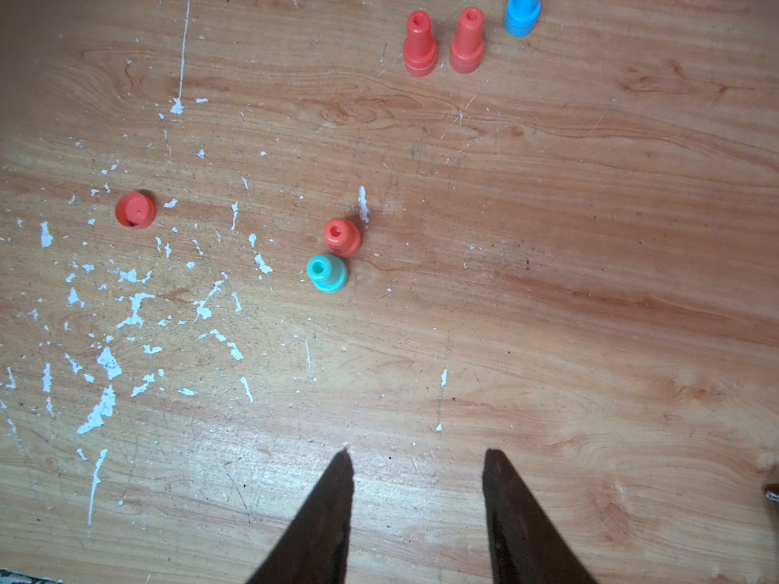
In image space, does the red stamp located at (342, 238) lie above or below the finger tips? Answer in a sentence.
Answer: The red stamp located at (342, 238) appears above the finger tips in the photo.
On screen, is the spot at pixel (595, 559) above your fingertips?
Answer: No.
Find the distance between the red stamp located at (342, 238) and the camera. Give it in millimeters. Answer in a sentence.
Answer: The camera is separated from the red stamp located at (342, 238) by 225 millimetres.
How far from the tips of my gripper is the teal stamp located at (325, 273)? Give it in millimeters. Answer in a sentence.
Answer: The teal stamp located at (325, 273) sits 153 millimetres from the gripper's fingertips.
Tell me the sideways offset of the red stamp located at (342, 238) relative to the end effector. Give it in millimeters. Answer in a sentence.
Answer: The sideways correction needed to align the end effector with the red stamp located at (342, 238) is 55 millimetres left.
